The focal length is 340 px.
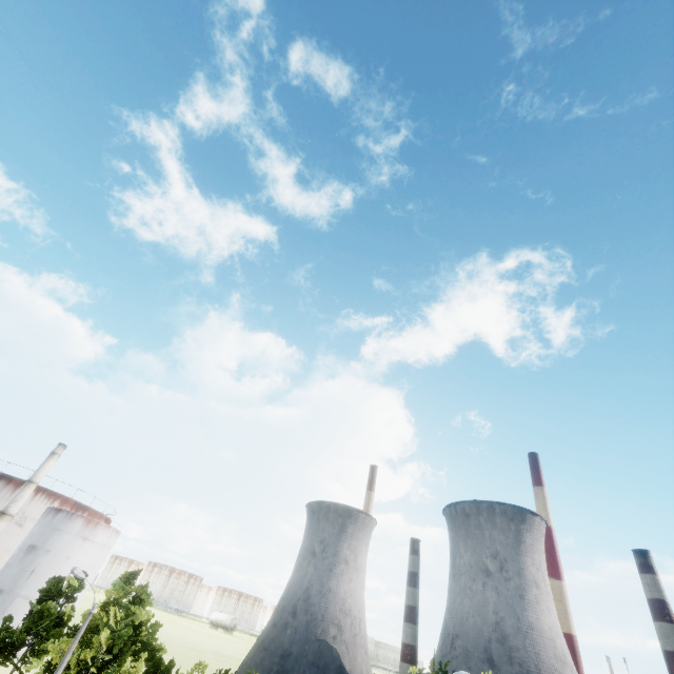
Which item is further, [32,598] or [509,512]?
[509,512]

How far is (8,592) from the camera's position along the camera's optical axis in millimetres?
49469

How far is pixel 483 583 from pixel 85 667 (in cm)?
7634

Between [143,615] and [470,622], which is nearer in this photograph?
[143,615]

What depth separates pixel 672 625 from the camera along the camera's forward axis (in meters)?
60.9

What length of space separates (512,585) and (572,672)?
14.9m

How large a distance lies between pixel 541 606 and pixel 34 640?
276 ft

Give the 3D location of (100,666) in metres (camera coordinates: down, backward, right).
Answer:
(23.35, -23.91, -16.77)

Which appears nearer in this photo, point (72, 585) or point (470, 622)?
point (72, 585)

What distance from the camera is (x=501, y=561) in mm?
74000

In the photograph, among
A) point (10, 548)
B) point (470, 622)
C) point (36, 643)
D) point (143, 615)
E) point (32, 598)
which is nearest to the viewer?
point (143, 615)

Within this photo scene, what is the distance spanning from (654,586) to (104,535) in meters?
103

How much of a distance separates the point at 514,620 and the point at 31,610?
258 ft

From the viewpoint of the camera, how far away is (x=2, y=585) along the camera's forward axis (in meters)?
50.2

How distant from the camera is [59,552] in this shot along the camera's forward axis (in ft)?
176

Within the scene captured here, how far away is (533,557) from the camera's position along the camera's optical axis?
75312mm

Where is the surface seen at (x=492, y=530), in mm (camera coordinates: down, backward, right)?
(44943, -78375, 36126)

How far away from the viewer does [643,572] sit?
67.1m

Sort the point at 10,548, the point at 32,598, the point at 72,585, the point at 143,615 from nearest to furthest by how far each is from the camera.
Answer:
the point at 143,615
the point at 72,585
the point at 32,598
the point at 10,548

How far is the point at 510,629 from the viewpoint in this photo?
65.3 metres

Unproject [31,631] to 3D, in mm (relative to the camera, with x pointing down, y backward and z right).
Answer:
(25261, -28922, -26256)

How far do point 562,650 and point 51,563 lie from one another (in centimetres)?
9230

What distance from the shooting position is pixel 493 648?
63688 millimetres
